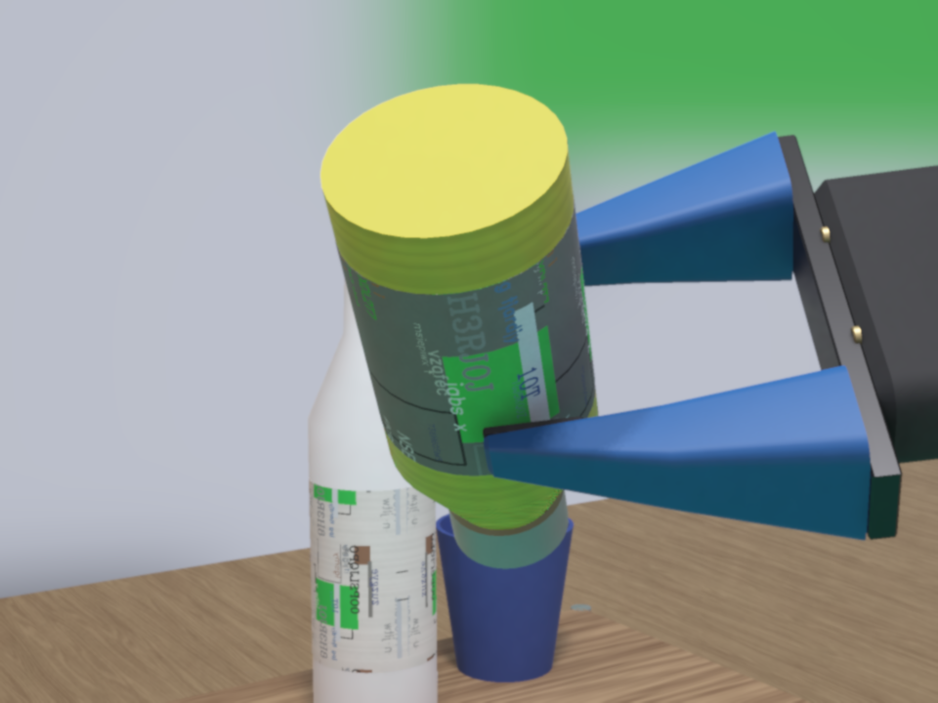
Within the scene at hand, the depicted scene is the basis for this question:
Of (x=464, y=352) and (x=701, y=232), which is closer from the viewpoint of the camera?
(x=464, y=352)

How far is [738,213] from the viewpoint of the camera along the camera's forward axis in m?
0.369

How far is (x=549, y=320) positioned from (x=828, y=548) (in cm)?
451.4

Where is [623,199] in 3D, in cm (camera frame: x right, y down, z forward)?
(3.8, -3.7, 38.1)

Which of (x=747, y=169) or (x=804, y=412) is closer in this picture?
(x=804, y=412)

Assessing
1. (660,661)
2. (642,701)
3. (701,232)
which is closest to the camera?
(701,232)

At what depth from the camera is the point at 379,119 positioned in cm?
33.2

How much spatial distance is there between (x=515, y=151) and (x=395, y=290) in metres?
0.038

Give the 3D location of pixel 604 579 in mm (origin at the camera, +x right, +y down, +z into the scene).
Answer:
(381, 643, 4370)

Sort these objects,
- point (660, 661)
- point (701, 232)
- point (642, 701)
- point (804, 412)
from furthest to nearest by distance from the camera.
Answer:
1. point (660, 661)
2. point (642, 701)
3. point (701, 232)
4. point (804, 412)

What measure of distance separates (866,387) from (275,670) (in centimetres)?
346.8

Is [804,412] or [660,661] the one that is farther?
[660,661]

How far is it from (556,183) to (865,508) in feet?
0.300

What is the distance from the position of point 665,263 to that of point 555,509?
0.219ft

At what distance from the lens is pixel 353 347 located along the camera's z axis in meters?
0.905

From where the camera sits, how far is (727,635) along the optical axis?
3.898 meters

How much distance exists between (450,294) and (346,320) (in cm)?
60.3

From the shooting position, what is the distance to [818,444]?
1.017 feet

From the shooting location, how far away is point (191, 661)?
3.729 m

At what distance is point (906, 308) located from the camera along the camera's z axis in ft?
1.101

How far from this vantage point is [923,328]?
33.0 centimetres

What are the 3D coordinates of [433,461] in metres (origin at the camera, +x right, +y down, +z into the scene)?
(-0.008, 0.025, 0.351)

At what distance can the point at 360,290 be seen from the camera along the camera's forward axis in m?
0.324
